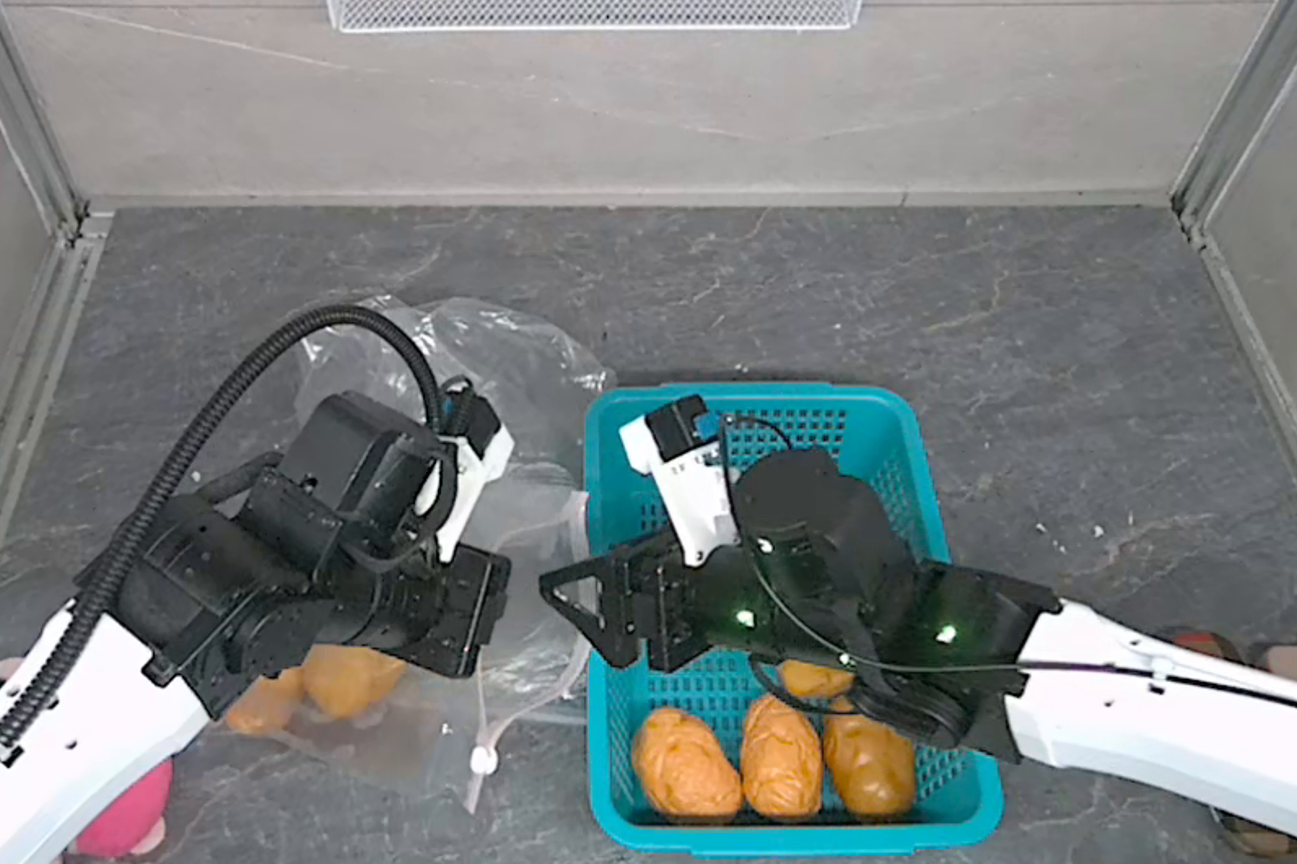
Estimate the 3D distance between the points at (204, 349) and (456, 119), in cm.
33.1
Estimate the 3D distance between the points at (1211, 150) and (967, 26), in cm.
32.3
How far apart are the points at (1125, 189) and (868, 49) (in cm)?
36.5
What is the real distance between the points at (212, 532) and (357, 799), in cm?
43.4
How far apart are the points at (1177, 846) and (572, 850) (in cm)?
42.7
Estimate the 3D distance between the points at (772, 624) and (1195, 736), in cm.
21.0
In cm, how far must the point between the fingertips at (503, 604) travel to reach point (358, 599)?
17.1
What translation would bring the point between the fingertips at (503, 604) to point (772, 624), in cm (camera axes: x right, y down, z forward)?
15.0, -1.2, -9.1
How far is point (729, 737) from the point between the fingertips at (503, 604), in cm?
21.5
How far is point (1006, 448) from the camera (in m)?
1.050
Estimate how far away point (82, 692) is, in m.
0.456
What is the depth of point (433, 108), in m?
1.183
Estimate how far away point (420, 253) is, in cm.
119.8
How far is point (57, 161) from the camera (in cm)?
120.9
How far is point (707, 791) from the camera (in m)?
0.812
